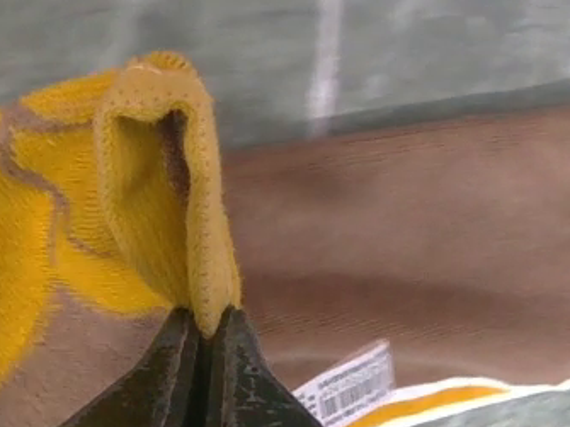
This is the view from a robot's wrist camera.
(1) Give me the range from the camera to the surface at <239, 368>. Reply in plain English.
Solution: The distance from the camera to the surface at <239, 368> comes out to 102 mm.
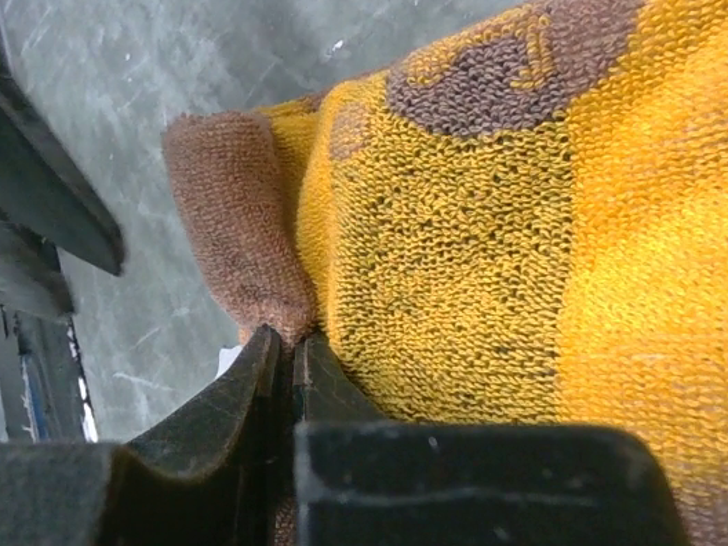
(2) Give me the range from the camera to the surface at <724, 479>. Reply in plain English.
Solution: The distance from the camera to the surface at <724, 479> comes out to 89 mm.
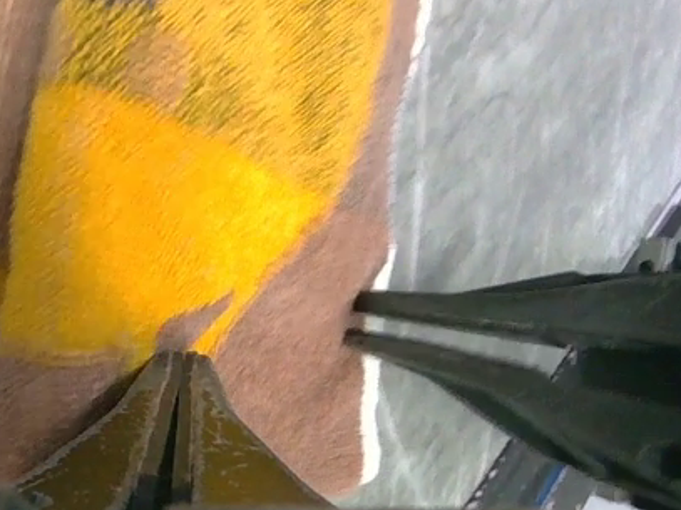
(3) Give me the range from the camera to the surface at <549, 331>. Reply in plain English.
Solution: The distance from the camera to the surface at <549, 331> comes out to 184 mm.
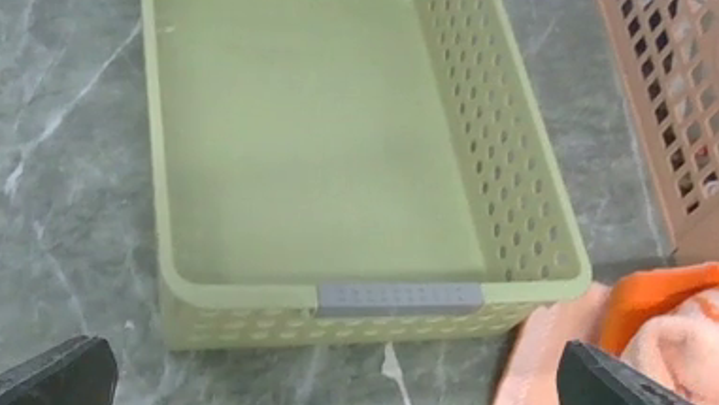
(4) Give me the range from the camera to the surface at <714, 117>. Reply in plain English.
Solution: The distance from the camera to the surface at <714, 117> comes out to 520 mm.
